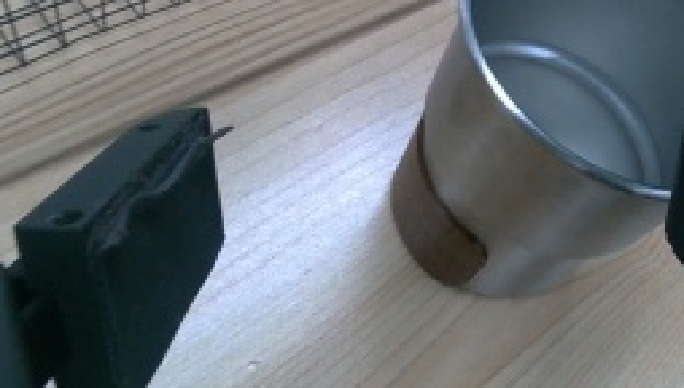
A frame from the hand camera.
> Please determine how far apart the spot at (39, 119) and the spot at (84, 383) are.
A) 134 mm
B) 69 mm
A
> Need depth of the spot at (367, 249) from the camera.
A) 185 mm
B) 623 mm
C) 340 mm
A
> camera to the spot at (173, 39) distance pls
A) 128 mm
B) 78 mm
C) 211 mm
C
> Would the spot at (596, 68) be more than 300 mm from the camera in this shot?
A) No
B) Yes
A
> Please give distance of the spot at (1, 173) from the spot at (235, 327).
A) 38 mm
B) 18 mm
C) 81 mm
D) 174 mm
C
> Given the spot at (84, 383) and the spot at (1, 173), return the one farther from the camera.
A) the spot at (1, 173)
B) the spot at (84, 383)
A
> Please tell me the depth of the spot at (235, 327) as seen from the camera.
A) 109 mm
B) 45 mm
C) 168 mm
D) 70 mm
C
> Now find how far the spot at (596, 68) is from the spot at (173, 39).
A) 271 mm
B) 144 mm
B
